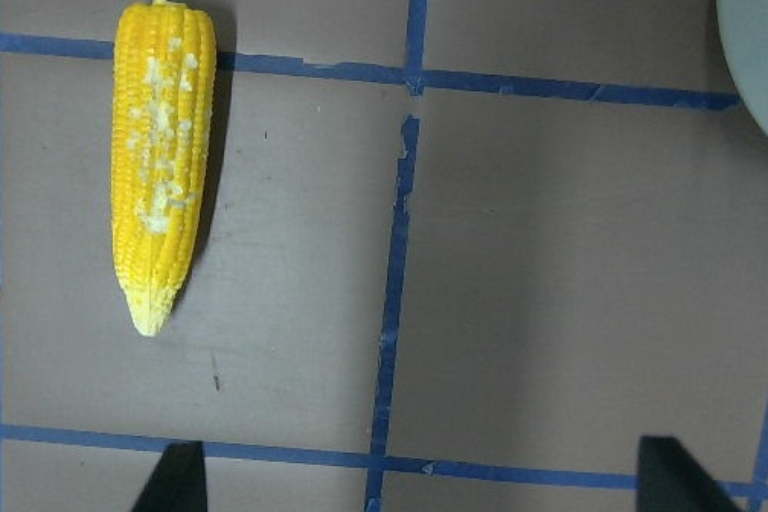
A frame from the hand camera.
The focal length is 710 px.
| the corn seen at column 168, row 163 - width | 4.9 centimeters |
| measured depth of the corn seen at column 168, row 163 | 36.0 centimeters |
| the corn seen at column 168, row 163 longest visible dimension | 18.2 centimeters |
